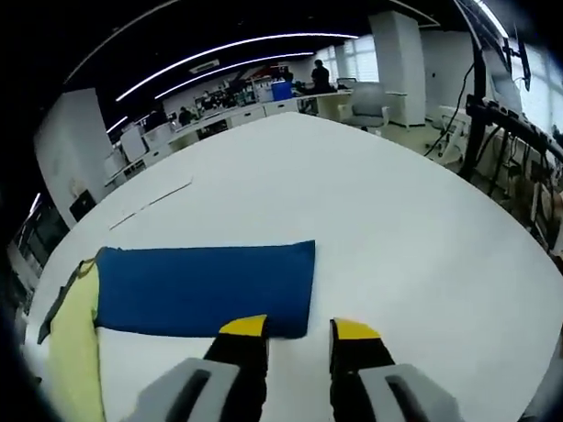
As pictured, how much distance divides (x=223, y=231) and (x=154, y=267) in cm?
10.6

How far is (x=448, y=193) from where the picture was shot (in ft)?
0.562

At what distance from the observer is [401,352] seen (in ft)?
0.261

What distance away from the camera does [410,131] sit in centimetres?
253.2

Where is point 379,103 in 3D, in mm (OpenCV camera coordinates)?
(1162, -1364, 1896)

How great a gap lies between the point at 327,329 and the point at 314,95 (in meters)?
2.498

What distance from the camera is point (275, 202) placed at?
0.776ft

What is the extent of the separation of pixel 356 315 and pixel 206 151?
0.572 metres

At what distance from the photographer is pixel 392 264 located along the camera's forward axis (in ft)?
0.429

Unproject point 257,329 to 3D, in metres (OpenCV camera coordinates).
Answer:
(-0.013, 0.059, 0.084)

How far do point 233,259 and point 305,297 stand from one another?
0.082 m

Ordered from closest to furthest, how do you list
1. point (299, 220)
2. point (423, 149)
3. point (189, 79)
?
point (299, 220) → point (423, 149) → point (189, 79)

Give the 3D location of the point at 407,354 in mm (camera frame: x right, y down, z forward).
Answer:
(78, 89, 77)

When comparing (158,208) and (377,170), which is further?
(158,208)

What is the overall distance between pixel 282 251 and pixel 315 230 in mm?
37

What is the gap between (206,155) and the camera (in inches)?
19.91

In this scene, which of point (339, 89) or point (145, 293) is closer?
point (145, 293)

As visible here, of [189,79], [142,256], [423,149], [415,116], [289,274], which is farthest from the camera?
[189,79]

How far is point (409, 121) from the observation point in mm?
2848

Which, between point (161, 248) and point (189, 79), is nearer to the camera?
point (161, 248)

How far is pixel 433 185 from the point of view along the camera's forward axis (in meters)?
0.187

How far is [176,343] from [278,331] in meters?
0.092

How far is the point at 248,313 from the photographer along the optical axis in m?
0.131
